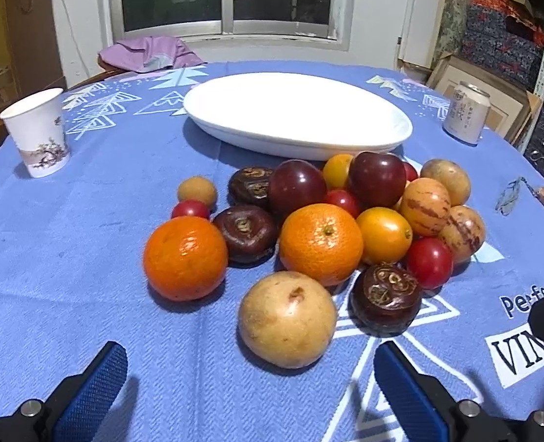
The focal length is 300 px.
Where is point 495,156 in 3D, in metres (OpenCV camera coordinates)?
(0.357, -0.115, 0.378)

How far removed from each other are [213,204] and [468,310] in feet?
0.627

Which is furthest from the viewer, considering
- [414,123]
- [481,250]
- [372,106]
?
[414,123]

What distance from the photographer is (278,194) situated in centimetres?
19.0

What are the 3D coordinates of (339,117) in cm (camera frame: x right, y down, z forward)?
(8.7, -13.4, 36.7)

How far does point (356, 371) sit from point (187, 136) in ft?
0.922

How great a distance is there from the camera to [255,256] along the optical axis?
175 mm

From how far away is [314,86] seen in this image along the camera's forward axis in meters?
0.414

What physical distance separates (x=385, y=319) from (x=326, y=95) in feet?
1.159

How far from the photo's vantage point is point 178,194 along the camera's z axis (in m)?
0.207

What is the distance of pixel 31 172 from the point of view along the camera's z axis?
9.89 inches

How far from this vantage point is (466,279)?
0.600 ft

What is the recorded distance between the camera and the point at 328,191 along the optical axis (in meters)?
0.205

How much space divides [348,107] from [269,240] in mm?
293

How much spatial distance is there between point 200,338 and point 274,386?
0.148 ft

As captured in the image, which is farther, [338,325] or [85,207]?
[85,207]

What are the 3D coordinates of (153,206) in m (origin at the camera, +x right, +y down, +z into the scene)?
(-0.091, -0.013, 0.220)

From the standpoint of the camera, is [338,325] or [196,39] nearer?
[338,325]

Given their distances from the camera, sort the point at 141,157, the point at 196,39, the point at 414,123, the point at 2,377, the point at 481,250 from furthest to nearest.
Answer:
the point at 196,39
the point at 414,123
the point at 141,157
the point at 481,250
the point at 2,377

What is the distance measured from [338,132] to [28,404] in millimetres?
348

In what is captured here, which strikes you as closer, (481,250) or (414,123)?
(481,250)

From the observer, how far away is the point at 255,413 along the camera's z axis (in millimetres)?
114

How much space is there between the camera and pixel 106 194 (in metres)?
0.231
